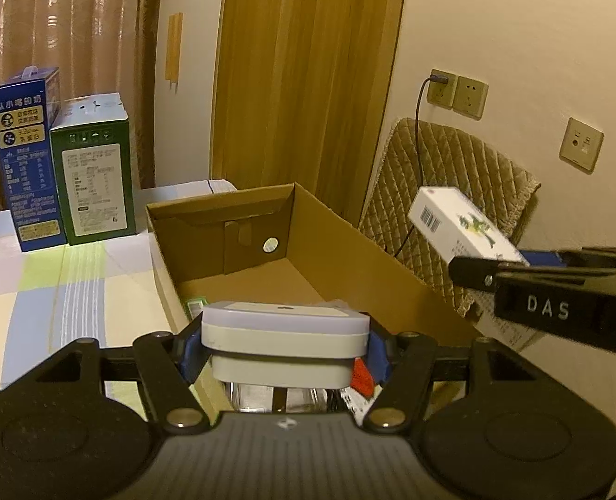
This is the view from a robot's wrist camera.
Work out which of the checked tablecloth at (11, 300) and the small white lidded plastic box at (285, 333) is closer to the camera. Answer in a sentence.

Pretty sure it's the small white lidded plastic box.

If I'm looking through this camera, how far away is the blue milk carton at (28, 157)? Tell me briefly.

Depth: 14.2 in.

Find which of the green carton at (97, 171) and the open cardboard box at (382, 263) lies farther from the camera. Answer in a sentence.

The green carton is the farther one.

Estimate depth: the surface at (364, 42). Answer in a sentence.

The depth is 29.2 in.

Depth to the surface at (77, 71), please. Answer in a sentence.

It's 38.5 in away.

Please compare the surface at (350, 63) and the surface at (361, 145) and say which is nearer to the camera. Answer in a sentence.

Pretty sure it's the surface at (350, 63).

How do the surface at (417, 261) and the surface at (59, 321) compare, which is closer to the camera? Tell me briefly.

The surface at (59, 321).

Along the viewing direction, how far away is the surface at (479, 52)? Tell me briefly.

Estimated at 24.2 in.

